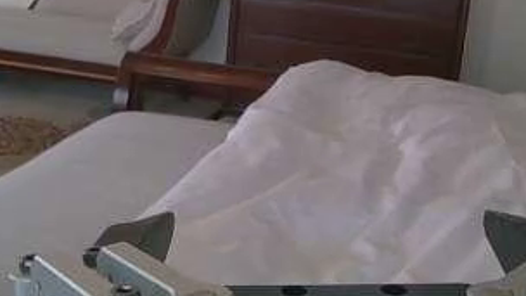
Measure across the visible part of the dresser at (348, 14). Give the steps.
Actual span ≈ 111.8 cm
Edges: (230, 7), (465, 21)
Apparent span = √((465 − 230)² + (21 − 7)²) = 235 px
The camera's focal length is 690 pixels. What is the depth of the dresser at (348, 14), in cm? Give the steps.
Depth = focal length × actual span / apparent span = 690 × 111.8 / 235 = 328.3 cm
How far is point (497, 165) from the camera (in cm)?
109.0
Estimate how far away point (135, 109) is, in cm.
192.8
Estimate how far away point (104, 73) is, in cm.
319.6
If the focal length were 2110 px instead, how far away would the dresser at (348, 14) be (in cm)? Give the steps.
Depth = focal length × actual span / apparent span = 2110 × 111.8 / 235 = 1003.8 cm
